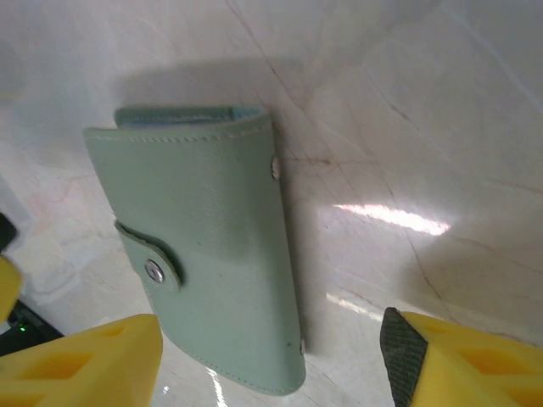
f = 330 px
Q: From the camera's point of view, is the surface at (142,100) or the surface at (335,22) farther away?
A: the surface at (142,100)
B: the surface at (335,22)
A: A
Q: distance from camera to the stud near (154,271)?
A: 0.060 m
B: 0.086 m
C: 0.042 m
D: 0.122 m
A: D
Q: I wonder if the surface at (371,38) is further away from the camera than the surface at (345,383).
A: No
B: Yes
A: A
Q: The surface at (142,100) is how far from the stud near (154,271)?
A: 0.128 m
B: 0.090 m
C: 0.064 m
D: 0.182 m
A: C
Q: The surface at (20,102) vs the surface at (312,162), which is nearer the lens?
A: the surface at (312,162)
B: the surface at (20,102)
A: A
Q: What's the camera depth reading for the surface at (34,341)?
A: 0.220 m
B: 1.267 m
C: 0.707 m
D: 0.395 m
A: D
